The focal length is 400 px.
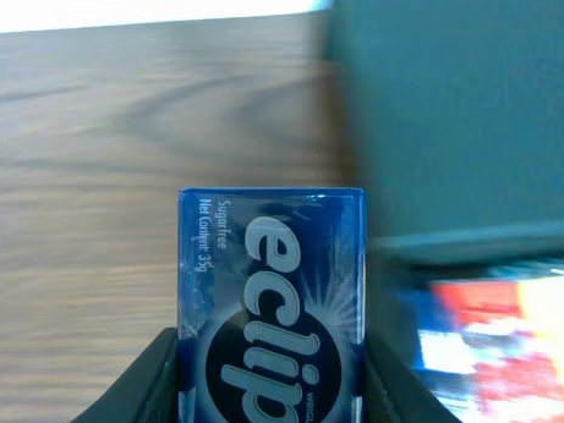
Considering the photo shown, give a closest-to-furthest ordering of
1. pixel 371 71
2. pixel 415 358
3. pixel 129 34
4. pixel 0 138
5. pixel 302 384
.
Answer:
pixel 302 384
pixel 415 358
pixel 371 71
pixel 0 138
pixel 129 34

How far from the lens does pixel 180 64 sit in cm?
31.7

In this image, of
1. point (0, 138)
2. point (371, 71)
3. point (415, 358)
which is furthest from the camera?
point (0, 138)

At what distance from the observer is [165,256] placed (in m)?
0.264

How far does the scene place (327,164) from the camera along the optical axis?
0.956 feet

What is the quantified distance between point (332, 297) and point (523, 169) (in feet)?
0.572

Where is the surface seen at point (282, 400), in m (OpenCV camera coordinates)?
(0.000, 0.036, 0.076)

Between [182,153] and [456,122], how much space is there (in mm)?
183

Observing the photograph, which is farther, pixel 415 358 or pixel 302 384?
pixel 415 358

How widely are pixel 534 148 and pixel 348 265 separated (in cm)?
18.1

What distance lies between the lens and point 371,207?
194 millimetres

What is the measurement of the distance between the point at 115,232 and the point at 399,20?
0.741ft

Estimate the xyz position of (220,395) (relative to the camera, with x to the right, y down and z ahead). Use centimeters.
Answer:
(-1.2, 3.6, 7.6)

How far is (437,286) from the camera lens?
0.208 m

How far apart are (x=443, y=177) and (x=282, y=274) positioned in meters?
0.151

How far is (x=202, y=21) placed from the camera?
0.333m

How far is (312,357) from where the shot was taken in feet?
0.250

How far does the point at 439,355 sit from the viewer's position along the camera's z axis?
0.192 m

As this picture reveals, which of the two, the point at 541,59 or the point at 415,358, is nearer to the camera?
the point at 415,358

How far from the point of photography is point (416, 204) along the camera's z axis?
196 millimetres

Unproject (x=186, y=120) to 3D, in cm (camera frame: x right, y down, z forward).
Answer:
(-7.3, -6.9, 30.0)

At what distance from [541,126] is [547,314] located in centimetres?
9.8

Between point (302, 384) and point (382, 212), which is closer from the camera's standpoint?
point (302, 384)
